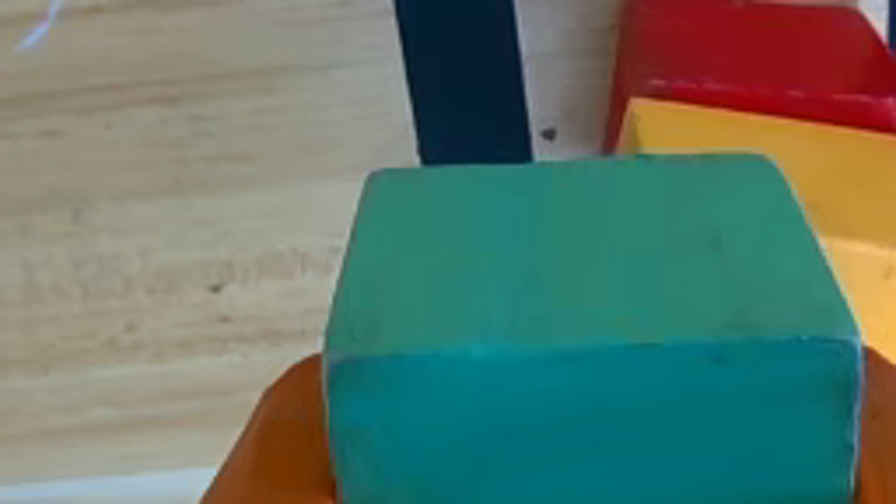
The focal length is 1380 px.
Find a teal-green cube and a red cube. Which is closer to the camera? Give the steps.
Teal-green cube: pixel (593, 362), depth: about 10.7 cm
Red cube: pixel (726, 54), depth: about 20.7 cm
Compare the depths: 10.7 < 20.7
Closer: teal-green cube
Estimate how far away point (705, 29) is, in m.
0.21
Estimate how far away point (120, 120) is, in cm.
24.1
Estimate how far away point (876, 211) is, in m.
0.17
